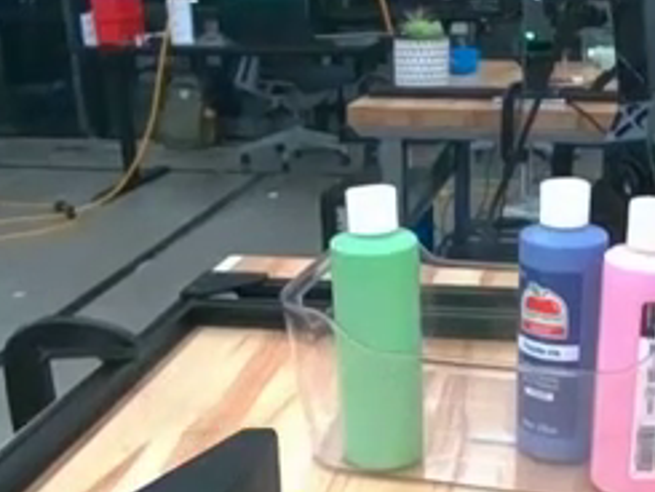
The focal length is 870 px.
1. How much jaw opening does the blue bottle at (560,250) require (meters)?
0.042 meters
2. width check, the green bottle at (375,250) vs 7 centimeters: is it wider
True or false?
false
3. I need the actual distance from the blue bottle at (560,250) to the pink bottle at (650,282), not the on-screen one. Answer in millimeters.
53 millimeters
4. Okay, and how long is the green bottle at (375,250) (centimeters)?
16.5 centimeters
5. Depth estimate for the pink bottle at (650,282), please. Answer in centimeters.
43.1 centimeters
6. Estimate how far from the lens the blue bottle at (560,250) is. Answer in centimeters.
45.8 centimeters
